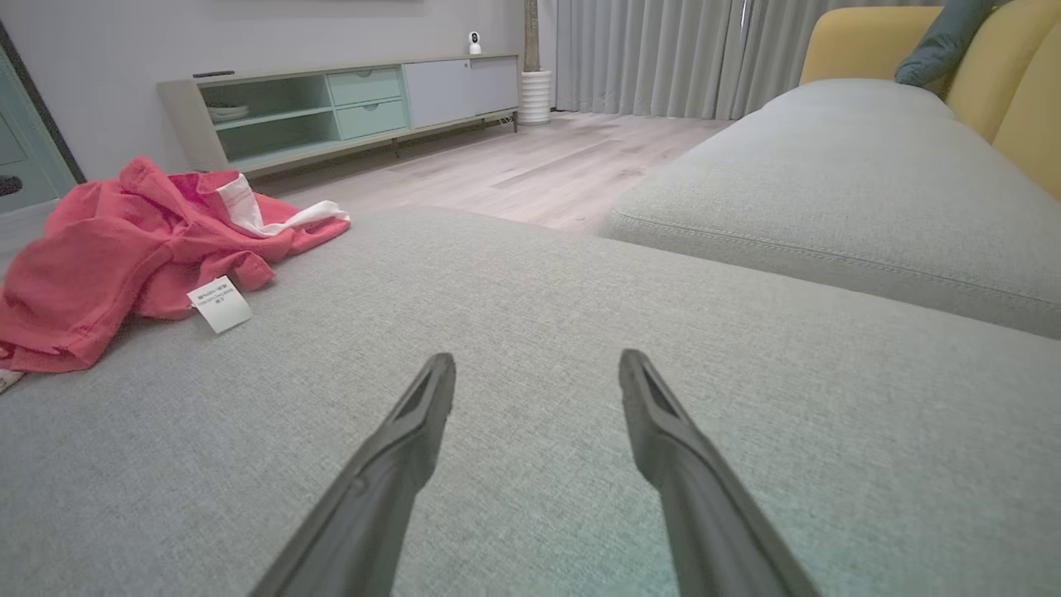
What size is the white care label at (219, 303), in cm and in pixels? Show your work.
Actual span ≈ 3.2 cm
Endpoints: (207, 284), (234, 325)
Apparent span = √((234 - 207)² + (325 - 284)²) = 49 px
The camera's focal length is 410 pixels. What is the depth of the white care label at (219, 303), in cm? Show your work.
Depth = focal length × actual span / apparent span = 410 × 3.2 / 49 = 26.8 cm
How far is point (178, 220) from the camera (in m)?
0.298
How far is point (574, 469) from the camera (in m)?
0.154
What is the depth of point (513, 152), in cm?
241.8
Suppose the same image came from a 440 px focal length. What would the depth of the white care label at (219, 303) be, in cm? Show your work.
Depth = focal length × actual span / apparent span = 440 × 3.2 / 49 = 28.7 cm
